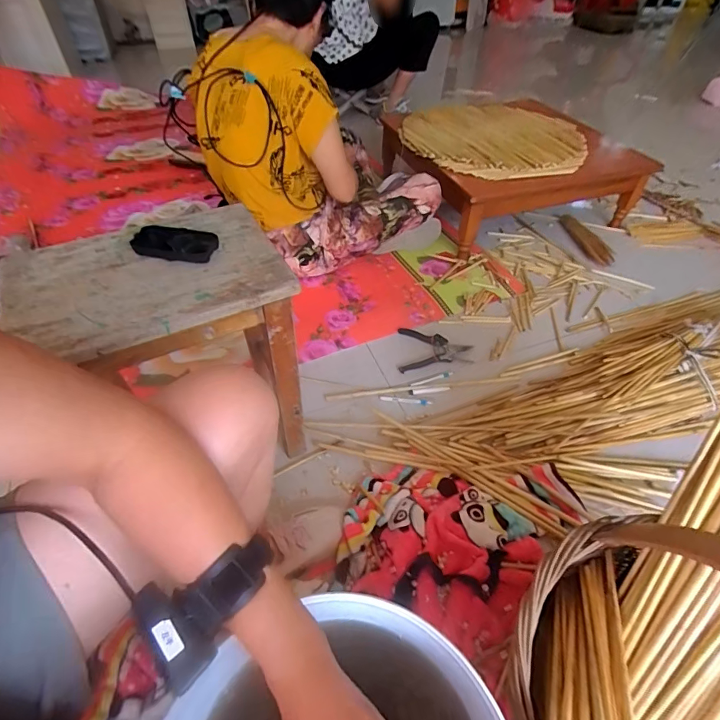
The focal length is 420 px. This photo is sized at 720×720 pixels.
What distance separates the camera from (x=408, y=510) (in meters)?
0.76

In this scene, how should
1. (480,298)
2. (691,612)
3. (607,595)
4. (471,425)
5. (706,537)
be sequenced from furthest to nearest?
(480,298)
(471,425)
(607,595)
(691,612)
(706,537)

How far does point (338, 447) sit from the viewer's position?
890mm

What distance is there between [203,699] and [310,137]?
106.8 cm

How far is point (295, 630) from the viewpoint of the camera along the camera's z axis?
304mm

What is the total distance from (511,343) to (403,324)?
0.956 ft

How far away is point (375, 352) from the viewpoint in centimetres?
108.9

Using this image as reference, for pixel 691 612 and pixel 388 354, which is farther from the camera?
pixel 388 354

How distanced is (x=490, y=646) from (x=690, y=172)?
7.143 feet

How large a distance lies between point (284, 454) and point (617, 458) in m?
0.69

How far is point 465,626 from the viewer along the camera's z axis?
2.125ft

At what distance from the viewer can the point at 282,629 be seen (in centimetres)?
30.0

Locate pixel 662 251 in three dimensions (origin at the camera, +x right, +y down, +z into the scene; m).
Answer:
(1.003, -0.359, 1.393)

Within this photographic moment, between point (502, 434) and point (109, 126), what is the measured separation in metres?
2.31

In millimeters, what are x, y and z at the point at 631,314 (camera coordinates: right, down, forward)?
(772, -130, 1194)

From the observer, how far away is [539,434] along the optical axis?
0.88 metres

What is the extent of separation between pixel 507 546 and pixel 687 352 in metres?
0.68

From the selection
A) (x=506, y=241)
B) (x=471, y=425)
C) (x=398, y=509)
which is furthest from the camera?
(x=506, y=241)

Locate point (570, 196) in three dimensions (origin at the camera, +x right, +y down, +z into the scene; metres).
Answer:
(0.654, -0.507, 1.306)

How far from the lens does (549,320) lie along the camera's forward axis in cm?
116.6

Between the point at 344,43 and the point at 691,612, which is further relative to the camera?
the point at 344,43

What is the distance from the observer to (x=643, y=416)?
0.91 metres
